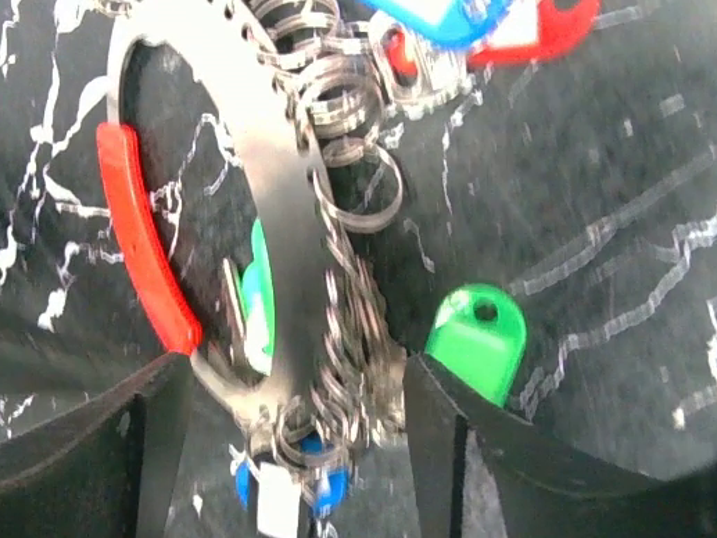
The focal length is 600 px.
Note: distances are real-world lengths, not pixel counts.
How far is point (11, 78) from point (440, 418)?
0.21 meters

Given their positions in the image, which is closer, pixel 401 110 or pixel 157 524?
pixel 157 524

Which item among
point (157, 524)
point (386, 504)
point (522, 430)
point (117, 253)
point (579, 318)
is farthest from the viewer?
point (117, 253)

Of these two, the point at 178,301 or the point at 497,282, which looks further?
the point at 178,301

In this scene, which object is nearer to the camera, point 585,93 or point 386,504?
point 585,93

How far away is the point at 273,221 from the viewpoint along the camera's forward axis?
0.516 feet

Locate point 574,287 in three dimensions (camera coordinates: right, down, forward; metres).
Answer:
(0.048, 0.004, 0.138)

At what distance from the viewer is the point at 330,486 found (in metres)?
0.18

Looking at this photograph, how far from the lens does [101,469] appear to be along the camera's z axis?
84 millimetres

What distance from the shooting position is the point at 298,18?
0.16 m

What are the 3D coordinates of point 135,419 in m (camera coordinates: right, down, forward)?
(-0.039, 0.026, 0.101)

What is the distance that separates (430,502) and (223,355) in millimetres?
103

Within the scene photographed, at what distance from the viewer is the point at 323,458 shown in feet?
0.57

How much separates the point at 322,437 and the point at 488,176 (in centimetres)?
8.5

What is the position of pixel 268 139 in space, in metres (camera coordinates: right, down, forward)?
(-0.023, -0.033, 0.152)

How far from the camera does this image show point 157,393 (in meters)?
0.11

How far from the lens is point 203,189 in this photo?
184 millimetres

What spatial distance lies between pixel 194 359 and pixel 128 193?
5.8 centimetres

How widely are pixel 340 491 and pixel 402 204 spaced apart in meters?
0.09

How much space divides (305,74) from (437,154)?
0.04 metres

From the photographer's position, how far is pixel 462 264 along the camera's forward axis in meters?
0.15

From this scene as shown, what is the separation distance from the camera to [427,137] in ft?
0.48

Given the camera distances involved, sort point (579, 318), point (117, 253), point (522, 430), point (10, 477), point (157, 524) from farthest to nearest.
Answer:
1. point (117, 253)
2. point (579, 318)
3. point (157, 524)
4. point (522, 430)
5. point (10, 477)
